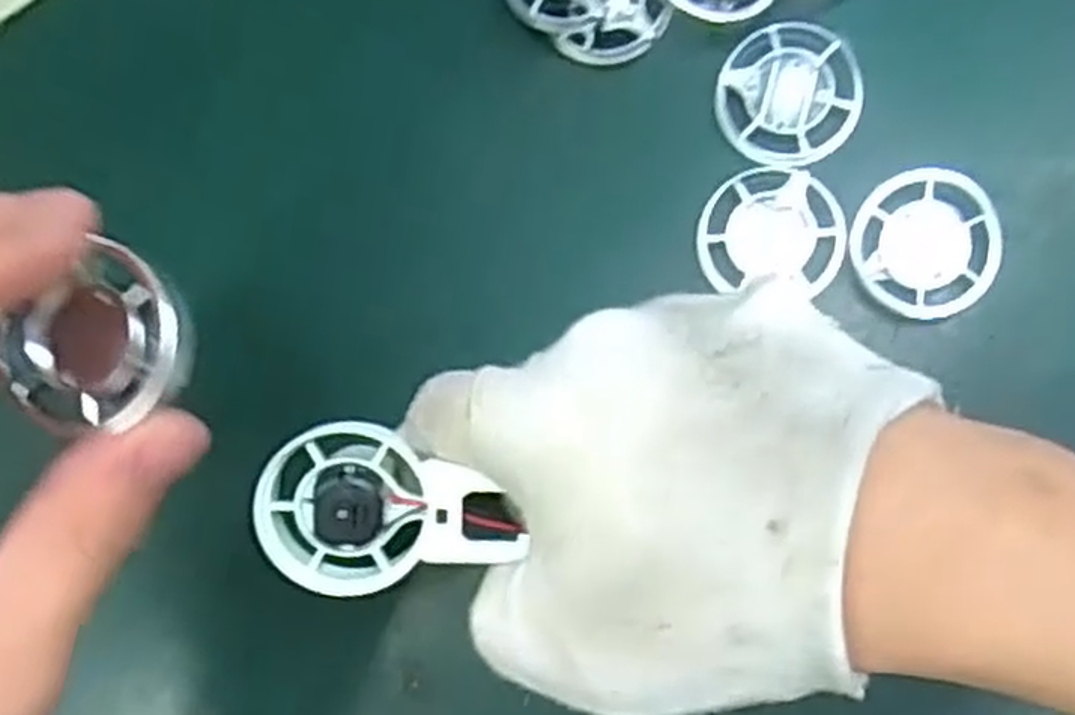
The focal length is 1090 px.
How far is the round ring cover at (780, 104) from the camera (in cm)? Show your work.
Opposite edges: (713, 96), (864, 96)
Real size ≈ 4.2 cm
Size in the image = 864 − 713 = 151 px
Distance from the camera = focal length × real size / size in the image = 1090 × 4.2 / 151 = 30.3 cm
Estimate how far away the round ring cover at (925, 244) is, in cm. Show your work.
Opposite edges: (848, 244), (1002, 244)
Real size ≈ 4.1 cm
Size in the image = 1002 − 848 = 154 px
Distance from the camera = focal length × real size / size in the image = 1090 × 4.1 / 154 = 29.0 cm
